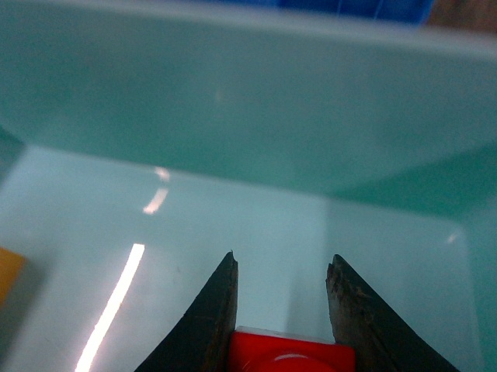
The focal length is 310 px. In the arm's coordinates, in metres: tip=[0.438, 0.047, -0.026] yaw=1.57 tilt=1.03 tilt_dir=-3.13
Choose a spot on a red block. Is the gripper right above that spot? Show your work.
Red block: at (292, 355)
Spot straight below the gripper: (273, 296)
Error right in the image ≈ 0.001 m
Error up in the image ≈ -0.027 m
Image right, in the arm's axes = (cos(yaw), sin(yaw)) = (cos(1.57), sin(1.57)) = (0.001, 1.000)
Image up, in the arm's axes = (-sin(yaw), cos(yaw)) = (-1.000, 0.001)
Move = error right · image right + error up · image up = 0.001 · (0.001, 1.000) + (-0.027) · (-1.000, 0.001) = (0.027, 0.001) m
Target = tip + move = (0.438, 0.047) + (0.027, 0.001) = (0.465, 0.048) m
Length of the move = √(0.027² + 0.001²) = 0.027 m
Lined up (within 0.02 m)? 0.027 ≥ 0.02, so no
